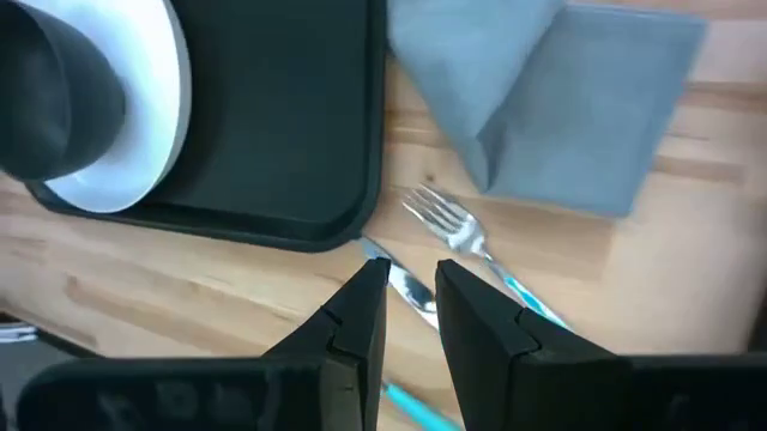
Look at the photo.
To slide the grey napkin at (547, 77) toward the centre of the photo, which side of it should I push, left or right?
right

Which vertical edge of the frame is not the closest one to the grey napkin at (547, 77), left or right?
left

